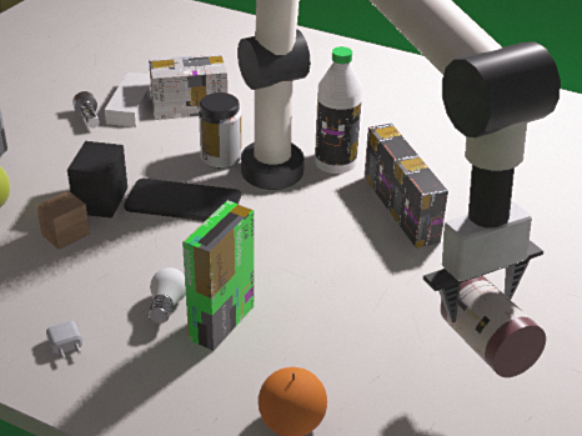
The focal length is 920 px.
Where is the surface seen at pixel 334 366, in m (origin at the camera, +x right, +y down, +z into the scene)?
(0.051, 0.176, 1.089)

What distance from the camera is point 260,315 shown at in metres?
1.16

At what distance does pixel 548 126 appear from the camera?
153.1 cm

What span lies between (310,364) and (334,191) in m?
0.35

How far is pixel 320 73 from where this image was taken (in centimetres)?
166.2

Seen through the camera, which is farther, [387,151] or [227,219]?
[387,151]

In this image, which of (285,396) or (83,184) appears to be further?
(83,184)

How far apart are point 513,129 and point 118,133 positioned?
2.673 feet

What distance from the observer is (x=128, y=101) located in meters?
1.51

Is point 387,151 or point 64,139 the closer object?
point 387,151

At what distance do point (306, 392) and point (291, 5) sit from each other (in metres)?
0.52

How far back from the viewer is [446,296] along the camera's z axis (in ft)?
3.08

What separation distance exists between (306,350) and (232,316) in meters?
0.10

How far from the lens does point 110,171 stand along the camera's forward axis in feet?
4.18

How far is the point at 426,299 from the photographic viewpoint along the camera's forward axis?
118.6 centimetres

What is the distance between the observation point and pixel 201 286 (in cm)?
105.0

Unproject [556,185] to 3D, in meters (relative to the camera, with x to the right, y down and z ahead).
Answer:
(0.405, -0.050, 1.396)
